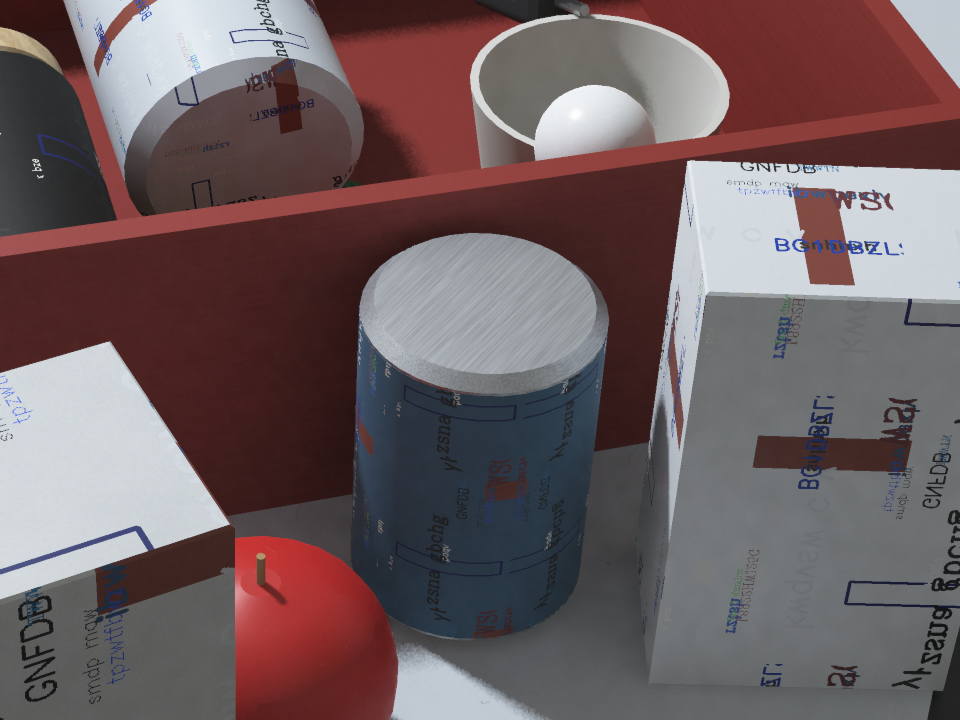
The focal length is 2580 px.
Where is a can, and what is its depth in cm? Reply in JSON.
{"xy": [475, 433], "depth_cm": 74.7}
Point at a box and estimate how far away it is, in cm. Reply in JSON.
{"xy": [807, 432], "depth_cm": 73.2}
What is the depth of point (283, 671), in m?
0.71
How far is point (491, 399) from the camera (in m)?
0.74
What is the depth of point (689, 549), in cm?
76.1
